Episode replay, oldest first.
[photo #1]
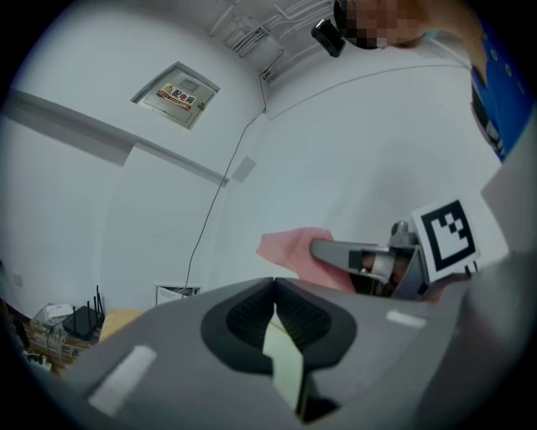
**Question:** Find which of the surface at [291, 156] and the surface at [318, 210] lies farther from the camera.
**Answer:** surface at [291, 156]

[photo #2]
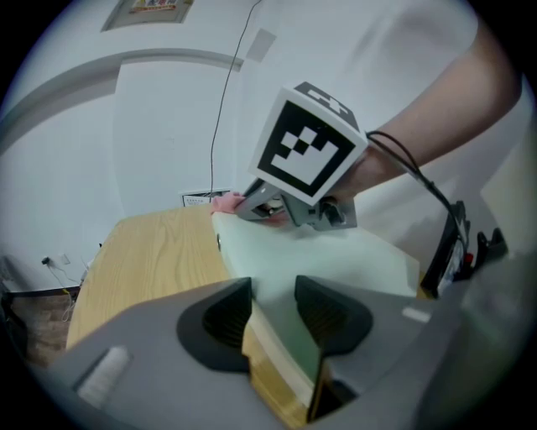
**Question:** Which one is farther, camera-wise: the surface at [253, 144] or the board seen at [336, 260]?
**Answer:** surface at [253, 144]

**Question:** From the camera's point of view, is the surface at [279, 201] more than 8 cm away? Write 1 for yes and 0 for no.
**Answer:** 1

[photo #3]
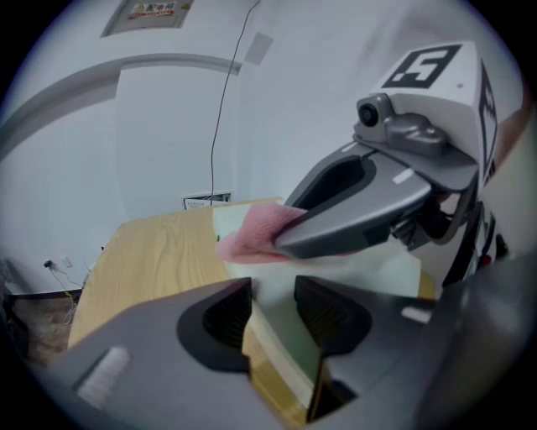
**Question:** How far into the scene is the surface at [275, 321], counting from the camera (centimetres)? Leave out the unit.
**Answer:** 8.1

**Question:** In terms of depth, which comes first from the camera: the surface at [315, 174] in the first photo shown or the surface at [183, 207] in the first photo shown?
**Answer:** surface at [315, 174] in the first photo shown

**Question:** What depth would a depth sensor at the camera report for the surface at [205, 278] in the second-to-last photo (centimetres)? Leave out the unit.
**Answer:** 16.3

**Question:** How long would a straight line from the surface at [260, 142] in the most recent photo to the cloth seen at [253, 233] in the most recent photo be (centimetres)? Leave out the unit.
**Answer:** 66.1

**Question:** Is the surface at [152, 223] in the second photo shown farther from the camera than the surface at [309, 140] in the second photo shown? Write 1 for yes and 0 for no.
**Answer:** 1

